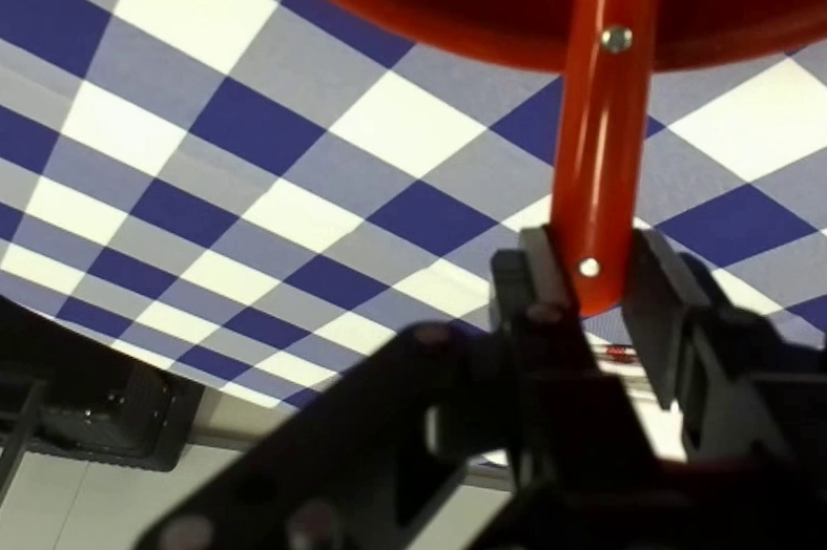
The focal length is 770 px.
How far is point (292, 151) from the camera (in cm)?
29.2
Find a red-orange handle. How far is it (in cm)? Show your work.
Pixel: (608, 62)
Opposite edges: (561, 110), (645, 120)
Apparent size = sqrt((645 - 561)^2 + (120 - 110)^2) = 85 px
Physical size ≈ 1.6 cm
Depth = focal length * physical size / apparent size = 770 * 1.6 / 85 = 14.5 cm
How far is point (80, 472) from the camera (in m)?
1.29
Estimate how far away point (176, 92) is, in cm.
27.5
